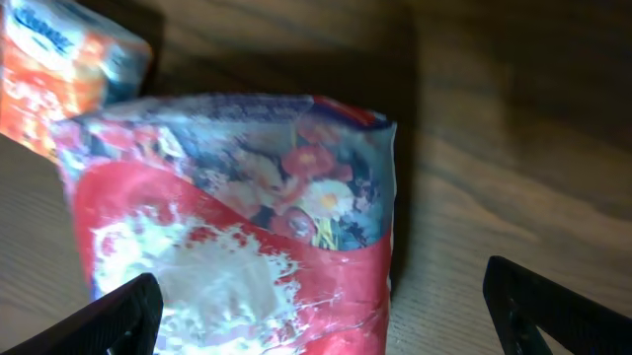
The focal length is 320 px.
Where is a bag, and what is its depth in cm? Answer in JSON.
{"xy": [231, 187], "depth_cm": 10.4}
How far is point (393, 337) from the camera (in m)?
0.17
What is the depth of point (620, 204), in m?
0.12
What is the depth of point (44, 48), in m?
0.13
